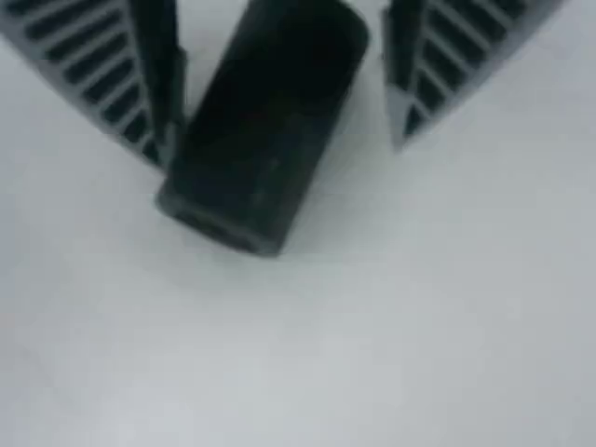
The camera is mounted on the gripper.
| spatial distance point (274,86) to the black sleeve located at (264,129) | 10mm |
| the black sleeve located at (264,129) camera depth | 99mm |
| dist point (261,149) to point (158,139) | 23mm |
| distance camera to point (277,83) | 98mm |
